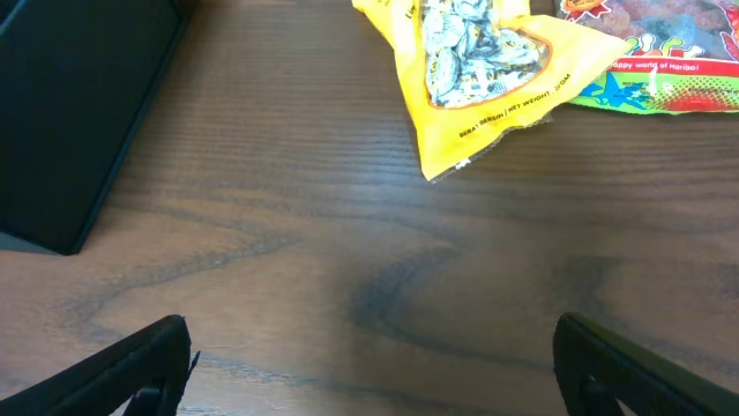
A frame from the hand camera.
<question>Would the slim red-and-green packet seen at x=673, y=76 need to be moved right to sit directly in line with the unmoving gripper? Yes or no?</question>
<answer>no</answer>
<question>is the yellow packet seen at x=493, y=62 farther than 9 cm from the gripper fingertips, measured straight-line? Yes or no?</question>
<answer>yes</answer>
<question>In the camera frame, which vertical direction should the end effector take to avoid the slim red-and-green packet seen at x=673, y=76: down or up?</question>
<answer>down</answer>
